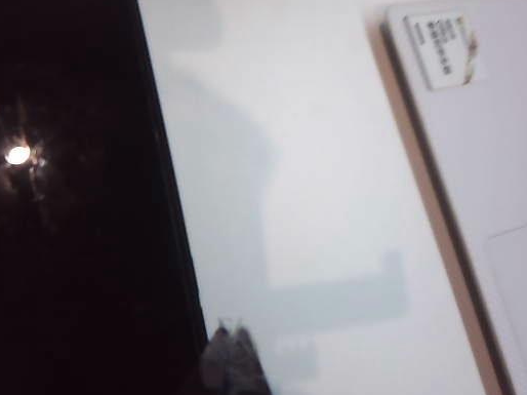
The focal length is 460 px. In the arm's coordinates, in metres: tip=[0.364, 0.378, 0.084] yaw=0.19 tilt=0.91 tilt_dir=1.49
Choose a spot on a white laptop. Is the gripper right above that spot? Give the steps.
White laptop: at (513, 174)
Where the gripper would land: (201, 325)
Gap right in the picture ≈ 0.114 m
Gap up in the picture ≈ 0.054 m
Picture right, in the arm's axes = (cos(yaw), sin(yaw)) = (cos(0.19), sin(0.19)) = (0.982, 0.189)
Picture up, in the arm's axes = (-sin(yaw), cos(yaw)) = (-0.189, 0.982)
Move = gap right × picture right + gap up × picture up = 0.114 × (0.982, 0.189) + 0.054 × (-0.189, 0.982) = (0.102, 0.075) m
Target = tip + move = (0.364, 0.378) + (0.102, 0.075) = (0.466, 0.453) m
Length of the move = √(0.102² + 0.075²) = 0.127 m
Lined up (within 0.02 m)? 0.127 ≥ 0.02, so no
